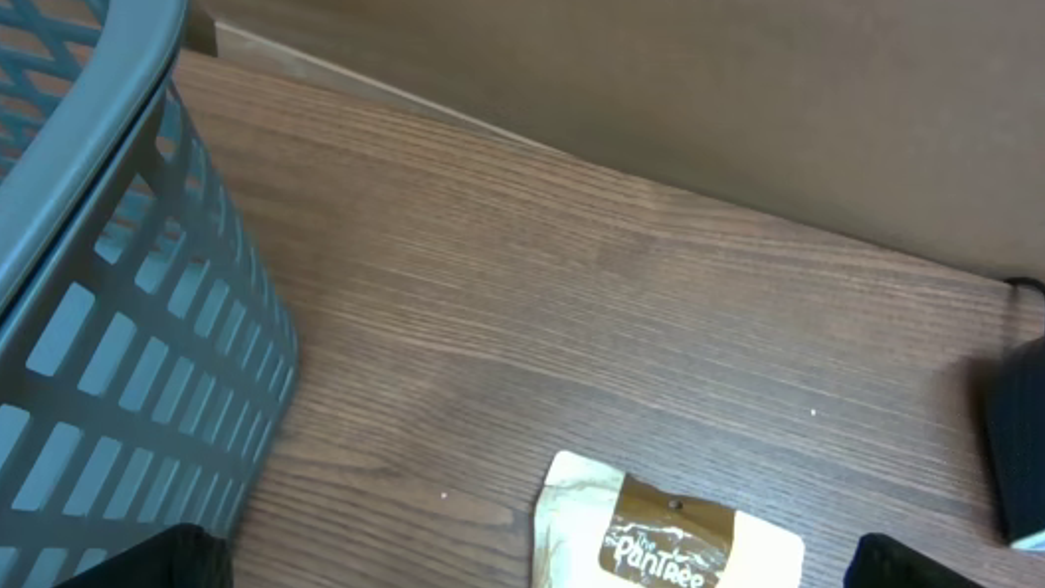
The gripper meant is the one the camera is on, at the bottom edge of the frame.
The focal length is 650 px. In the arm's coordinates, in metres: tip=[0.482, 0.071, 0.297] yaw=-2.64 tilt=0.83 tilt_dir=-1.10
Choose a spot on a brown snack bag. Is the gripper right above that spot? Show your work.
Brown snack bag: pixel (667, 573)
Going straight down, the gripper lands at: (511, 584)
Offset right in the image ≈ 0.087 m
Offset up in the image ≈ 0.006 m
Image right, in the arm's axes = (cos(yaw), sin(yaw)) = (cos(-2.64), sin(-2.64)) = (-0.877, -0.481)
Image up, in the arm's axes = (-sin(yaw), cos(yaw)) = (0.481, -0.877)
Move = offset right * image right + offset up * image up = 0.087 * (-0.877, -0.481) + 0.006 * (0.481, -0.877) = (-0.073, -0.047) m
Goal = tip + move = (0.482, 0.071) + (-0.073, -0.047) = (0.409, 0.024) m
Length of the move = sqrt((-0.073)^2 + (-0.047)^2) = 0.087 m
Lined up (within 0.02 m)? 0.087 >= 0.02, so no
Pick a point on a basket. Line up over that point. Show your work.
Basket: pixel (95, 333)
Going straight down, the gripper lands at: (511, 584)
Offset right in the image ≈ -0.125 m
Offset up in the image ≈ 0.064 m
Image right, in the arm's axes = (cos(yaw), sin(yaw)) = (cos(-2.64), sin(-2.64)) = (-0.877, -0.481)
Image up, in the arm's axes = (-sin(yaw), cos(yaw)) = (0.481, -0.877)
Move = offset right * image right + offset up * image up = -0.125 * (-0.877, -0.481) + 0.064 * (0.481, -0.877) = (0.140, 0.004) m
Goal = tip + move = (0.482, 0.071) + (0.140, 0.004) = (0.622, 0.075) m
Length of the move = sqrt(0.140^2 + 0.004^2) = 0.140 m
Lined up to begin with (within 0.02 m)? 0.140 >= 0.02, so no
